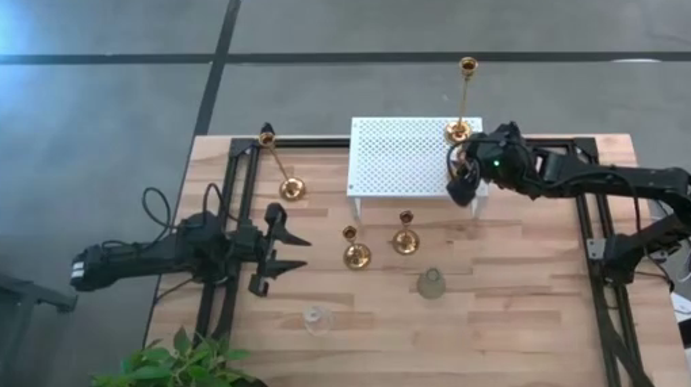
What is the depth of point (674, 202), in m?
0.678
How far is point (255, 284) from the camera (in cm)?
81.7
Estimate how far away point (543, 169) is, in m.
0.761
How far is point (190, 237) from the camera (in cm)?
78.4
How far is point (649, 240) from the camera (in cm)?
81.1
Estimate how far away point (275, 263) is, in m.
0.845
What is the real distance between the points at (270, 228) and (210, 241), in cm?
12.2
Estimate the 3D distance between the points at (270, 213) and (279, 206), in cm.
2.4
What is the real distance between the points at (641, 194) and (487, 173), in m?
0.275
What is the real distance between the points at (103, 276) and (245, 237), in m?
0.363
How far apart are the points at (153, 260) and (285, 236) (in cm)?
26.8
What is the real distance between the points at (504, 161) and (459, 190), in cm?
13.6
